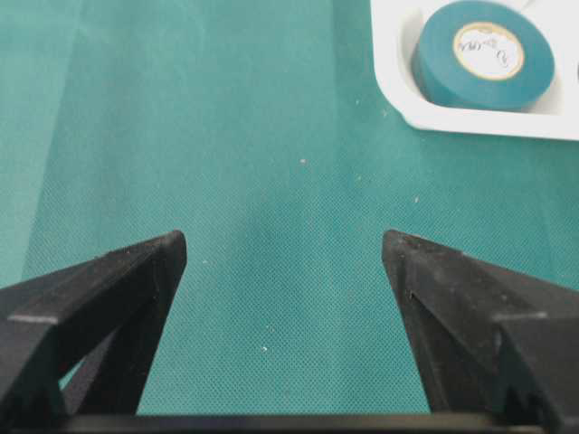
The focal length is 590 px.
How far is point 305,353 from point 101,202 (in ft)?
0.379

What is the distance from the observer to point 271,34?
1.061 ft

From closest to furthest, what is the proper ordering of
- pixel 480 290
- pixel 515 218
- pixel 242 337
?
pixel 480 290, pixel 242 337, pixel 515 218

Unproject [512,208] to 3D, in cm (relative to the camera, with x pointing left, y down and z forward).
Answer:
(-11.3, -0.9, 29.3)

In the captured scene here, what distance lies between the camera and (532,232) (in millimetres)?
288

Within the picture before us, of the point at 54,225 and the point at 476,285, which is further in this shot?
the point at 54,225

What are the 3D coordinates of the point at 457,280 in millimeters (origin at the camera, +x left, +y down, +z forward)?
(-31, 10, 107)

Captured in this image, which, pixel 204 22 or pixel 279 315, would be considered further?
pixel 204 22

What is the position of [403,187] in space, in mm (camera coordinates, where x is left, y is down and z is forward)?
(-59, -19, 291)

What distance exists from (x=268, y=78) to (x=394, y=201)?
0.094m

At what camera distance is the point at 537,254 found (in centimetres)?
28.4

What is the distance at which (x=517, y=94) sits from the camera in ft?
0.973

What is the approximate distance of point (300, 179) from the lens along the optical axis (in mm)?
287

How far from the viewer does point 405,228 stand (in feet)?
0.925

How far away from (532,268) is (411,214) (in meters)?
0.063

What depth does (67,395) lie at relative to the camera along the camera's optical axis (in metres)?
0.117

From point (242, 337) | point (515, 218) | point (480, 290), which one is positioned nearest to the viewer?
point (480, 290)

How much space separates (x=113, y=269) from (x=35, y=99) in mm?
210

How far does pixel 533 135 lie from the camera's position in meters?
0.266

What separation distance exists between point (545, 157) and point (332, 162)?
114 millimetres

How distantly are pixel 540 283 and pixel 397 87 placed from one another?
177 millimetres

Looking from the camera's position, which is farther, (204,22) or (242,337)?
(204,22)

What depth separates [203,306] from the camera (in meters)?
0.256
